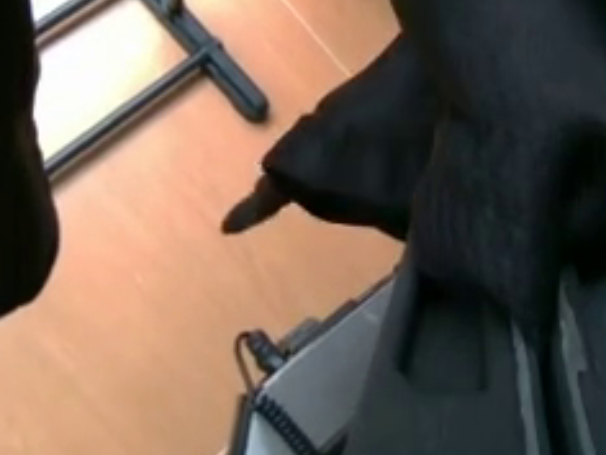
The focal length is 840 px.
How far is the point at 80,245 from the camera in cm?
116.7

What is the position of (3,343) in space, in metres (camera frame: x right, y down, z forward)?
(-0.364, 0.141, 1.124)

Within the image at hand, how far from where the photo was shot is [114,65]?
121.6 centimetres

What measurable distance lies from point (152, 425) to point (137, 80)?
471mm

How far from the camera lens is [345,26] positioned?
1.316 meters

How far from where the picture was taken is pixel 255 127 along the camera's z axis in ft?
4.105

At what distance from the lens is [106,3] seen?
1229 mm

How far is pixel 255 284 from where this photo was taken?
1.209 metres

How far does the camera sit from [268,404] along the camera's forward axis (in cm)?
96.5

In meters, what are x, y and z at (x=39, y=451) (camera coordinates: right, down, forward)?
(-0.315, 0.273, 1.111)

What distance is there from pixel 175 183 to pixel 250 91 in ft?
0.561

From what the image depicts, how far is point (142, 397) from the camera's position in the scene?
1.148 m

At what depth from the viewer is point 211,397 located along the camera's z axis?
116.7 cm

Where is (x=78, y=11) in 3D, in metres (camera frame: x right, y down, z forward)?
(-0.308, -0.306, 1.218)
